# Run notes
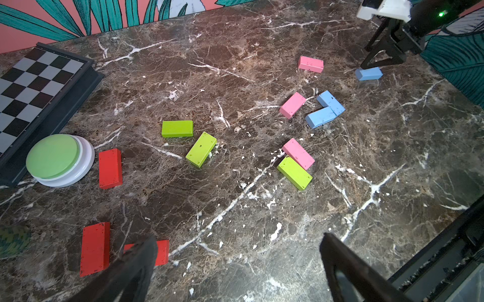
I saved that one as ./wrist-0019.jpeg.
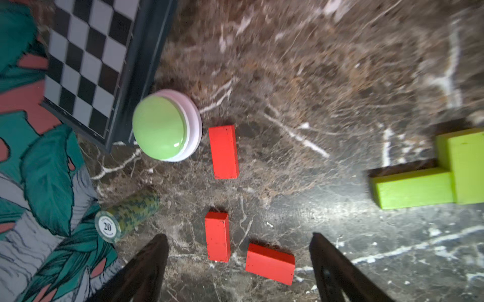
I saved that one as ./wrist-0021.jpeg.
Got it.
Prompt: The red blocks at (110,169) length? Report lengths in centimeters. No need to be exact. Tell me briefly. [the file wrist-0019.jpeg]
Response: Roughly 6 cm.

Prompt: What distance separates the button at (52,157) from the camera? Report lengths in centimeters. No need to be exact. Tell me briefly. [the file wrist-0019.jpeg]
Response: Roughly 27 cm.

